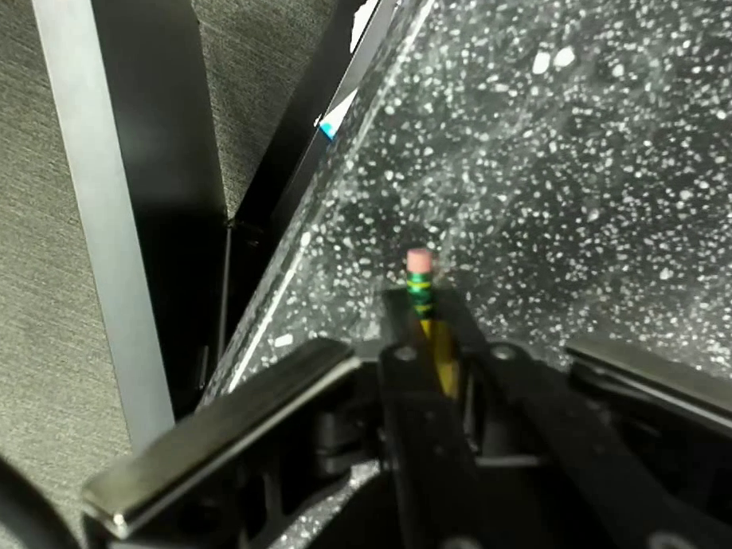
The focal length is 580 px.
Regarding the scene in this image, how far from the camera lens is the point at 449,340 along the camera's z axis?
148mm

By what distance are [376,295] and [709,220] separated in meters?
0.109

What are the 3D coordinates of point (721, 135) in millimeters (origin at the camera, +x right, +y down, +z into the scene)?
(108, -42, 187)

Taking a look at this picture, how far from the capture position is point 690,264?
200 millimetres

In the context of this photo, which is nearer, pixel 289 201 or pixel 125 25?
pixel 125 25

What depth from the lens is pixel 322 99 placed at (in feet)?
2.729

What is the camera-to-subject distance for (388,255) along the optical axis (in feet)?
0.598

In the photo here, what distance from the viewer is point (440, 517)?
0.082 m

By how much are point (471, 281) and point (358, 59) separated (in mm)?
397

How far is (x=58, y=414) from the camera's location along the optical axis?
1.069m

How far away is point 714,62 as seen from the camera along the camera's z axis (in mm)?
179

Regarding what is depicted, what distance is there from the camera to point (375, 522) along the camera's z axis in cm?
8.9

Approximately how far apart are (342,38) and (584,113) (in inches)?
28.20

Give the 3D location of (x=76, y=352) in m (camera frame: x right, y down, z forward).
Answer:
(-0.534, 0.144, 1.044)

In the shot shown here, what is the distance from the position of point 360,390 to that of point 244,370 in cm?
7.9

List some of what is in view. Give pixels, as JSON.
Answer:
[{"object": "pencil", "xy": [438, 339]}]

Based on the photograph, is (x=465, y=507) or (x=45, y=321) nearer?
(x=465, y=507)

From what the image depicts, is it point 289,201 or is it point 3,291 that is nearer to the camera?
point 289,201
